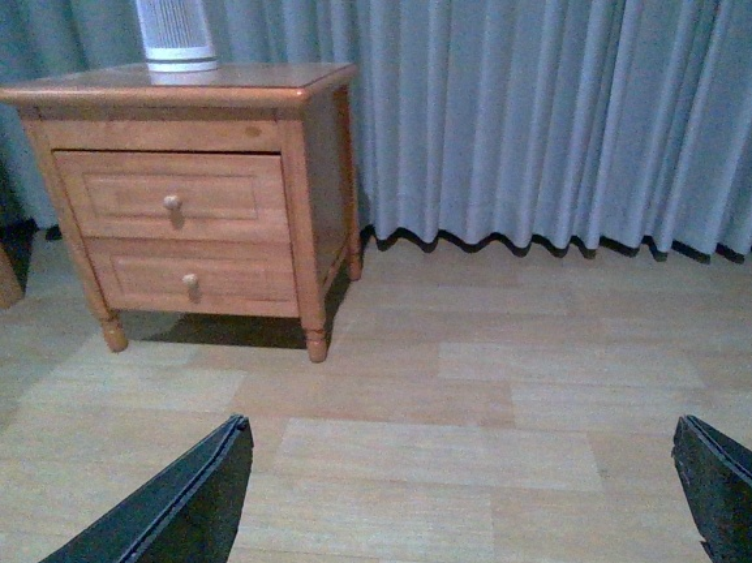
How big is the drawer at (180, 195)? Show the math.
True span ≈ 36.7 cm
Opposite edges: (67, 193), (284, 198)
Span in the image = √((284 − 67)² + (198 − 193)²) = 217 px
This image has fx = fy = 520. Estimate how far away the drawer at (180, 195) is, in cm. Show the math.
Depth = focal length × true span ÷ span in the image = 520 × 36.7 ÷ 217 = 87.9 cm
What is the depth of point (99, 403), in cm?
91.5
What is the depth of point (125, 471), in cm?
77.8
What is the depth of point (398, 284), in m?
1.305
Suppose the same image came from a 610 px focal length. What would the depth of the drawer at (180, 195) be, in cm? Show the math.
Depth = focal length × true span ÷ span in the image = 610 × 36.7 ÷ 217 = 103.2 cm
